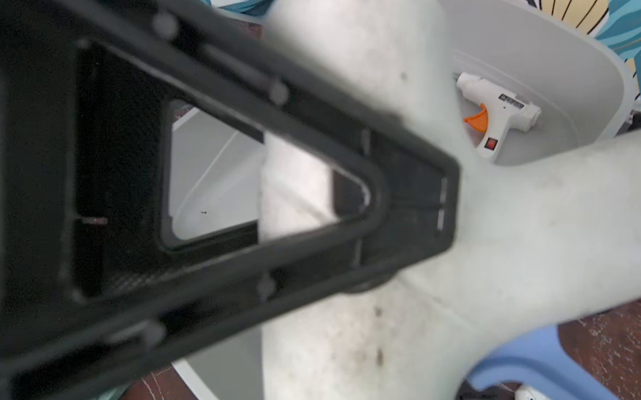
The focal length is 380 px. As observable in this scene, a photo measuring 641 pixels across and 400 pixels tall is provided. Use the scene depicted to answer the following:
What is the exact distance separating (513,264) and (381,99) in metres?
0.042

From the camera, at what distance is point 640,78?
0.419 meters

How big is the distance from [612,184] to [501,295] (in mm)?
36

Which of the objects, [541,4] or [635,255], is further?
[541,4]

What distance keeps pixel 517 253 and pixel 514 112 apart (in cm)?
39.6

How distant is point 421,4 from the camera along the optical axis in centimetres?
6.9

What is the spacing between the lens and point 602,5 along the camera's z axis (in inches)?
15.47

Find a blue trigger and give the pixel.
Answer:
[542, 370]

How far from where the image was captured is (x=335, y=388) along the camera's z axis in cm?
6.9

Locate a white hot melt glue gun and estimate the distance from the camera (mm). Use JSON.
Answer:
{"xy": [349, 352], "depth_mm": 69}

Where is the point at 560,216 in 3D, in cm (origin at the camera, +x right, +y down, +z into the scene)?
(5.2, 0.3, 7.7)

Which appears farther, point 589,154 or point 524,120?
point 524,120

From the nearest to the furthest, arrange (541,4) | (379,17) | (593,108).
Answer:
(379,17), (593,108), (541,4)

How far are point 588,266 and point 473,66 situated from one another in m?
0.456

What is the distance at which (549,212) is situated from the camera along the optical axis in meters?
0.077

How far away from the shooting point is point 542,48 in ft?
1.320

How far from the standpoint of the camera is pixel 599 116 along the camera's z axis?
35.1 centimetres

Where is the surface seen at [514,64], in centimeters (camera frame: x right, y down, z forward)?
(23.2, -15.0, 43.8)

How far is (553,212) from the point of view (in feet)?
0.252
